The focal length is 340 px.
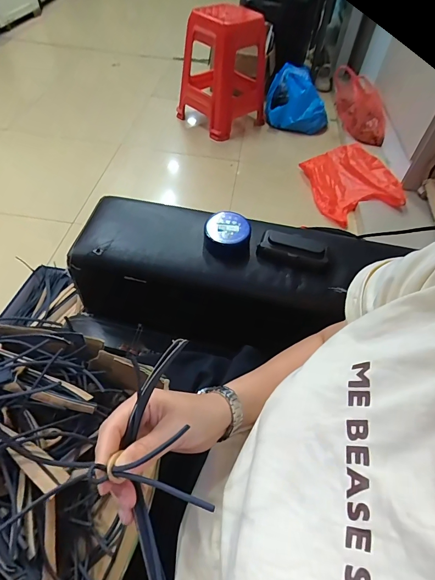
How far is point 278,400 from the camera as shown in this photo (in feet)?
0.922

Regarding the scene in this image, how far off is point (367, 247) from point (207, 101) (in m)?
1.358

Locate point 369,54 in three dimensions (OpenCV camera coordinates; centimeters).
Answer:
(62.2, -96.6, 140.7)

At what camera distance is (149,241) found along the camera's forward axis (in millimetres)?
534

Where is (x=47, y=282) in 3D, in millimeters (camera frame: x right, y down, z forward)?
(-539, -24, 1089)

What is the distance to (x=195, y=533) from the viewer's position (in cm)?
30.7

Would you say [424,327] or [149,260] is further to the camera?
[149,260]

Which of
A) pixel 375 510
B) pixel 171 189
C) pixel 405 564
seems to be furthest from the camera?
pixel 171 189

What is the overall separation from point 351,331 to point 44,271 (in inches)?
42.17

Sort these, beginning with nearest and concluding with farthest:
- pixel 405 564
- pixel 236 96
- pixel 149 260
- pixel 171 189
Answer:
pixel 405 564
pixel 149 260
pixel 236 96
pixel 171 189

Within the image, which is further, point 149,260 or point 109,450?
point 149,260

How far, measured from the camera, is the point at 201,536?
30.6 centimetres

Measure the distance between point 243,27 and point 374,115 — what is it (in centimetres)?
70.8

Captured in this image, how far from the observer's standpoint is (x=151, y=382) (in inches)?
10.34

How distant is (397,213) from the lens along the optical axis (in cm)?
132.5

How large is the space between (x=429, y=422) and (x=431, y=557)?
0.066 m

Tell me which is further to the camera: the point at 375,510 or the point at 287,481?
the point at 287,481

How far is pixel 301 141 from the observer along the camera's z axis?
177.5 cm

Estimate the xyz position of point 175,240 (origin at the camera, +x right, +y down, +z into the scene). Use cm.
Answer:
(-6.5, -7.7, 53.5)

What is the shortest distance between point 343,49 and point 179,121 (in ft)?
2.674

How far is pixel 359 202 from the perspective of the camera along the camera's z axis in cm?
136.8

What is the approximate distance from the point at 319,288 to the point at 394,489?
33.2cm

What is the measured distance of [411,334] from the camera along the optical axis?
0.241m
